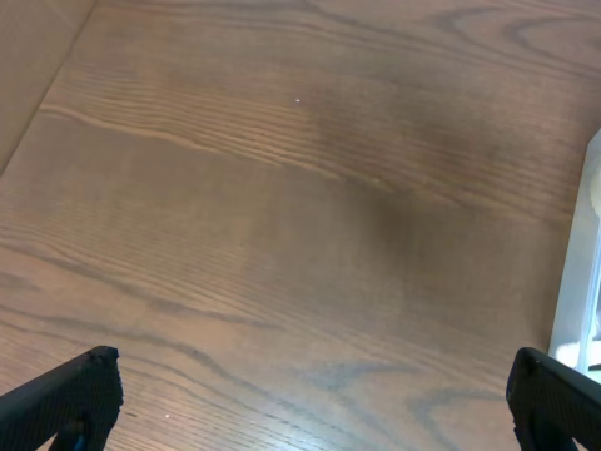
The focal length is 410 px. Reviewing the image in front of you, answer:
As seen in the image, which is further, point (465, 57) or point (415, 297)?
point (465, 57)

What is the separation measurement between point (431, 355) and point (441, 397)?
4.1cm

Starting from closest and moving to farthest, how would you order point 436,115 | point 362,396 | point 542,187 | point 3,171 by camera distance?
point 362,396 < point 542,187 < point 436,115 < point 3,171

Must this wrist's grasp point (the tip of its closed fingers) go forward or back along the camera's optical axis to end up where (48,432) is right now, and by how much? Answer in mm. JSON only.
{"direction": "back", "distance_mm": 19}

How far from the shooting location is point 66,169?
1.793 feet

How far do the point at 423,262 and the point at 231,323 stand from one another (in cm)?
22.1

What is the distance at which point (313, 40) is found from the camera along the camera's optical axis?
1.810 ft

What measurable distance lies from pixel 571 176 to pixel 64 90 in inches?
26.55

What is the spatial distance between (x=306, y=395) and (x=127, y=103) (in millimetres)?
449

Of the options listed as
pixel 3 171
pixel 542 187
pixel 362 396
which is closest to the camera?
pixel 362 396

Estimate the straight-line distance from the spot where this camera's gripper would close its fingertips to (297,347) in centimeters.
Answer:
34.9

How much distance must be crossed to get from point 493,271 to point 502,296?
0.089 ft

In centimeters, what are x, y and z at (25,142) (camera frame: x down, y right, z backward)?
(-11.7, -38.4, -57.1)

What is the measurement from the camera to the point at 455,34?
0.521 metres

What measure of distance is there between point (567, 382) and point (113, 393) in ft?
0.320

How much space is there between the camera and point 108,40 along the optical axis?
1.998 ft

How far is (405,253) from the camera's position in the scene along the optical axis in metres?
0.444

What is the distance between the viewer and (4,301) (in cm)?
50.1

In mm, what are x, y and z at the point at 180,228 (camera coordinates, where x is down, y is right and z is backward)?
(4, -144, -494)

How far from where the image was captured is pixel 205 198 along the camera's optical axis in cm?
50.2

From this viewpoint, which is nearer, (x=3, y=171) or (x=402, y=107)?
(x=402, y=107)

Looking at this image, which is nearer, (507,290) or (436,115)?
(507,290)

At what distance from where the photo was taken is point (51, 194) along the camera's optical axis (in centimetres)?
53.8

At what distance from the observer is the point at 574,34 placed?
495mm

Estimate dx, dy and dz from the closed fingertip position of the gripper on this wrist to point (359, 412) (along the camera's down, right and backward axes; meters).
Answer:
(0.153, 0.058, -0.307)

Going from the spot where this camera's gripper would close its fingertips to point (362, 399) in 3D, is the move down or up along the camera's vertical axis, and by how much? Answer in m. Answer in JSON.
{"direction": "down", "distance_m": 0.141}

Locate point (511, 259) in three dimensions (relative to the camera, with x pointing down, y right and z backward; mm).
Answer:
(36, 224, -425)
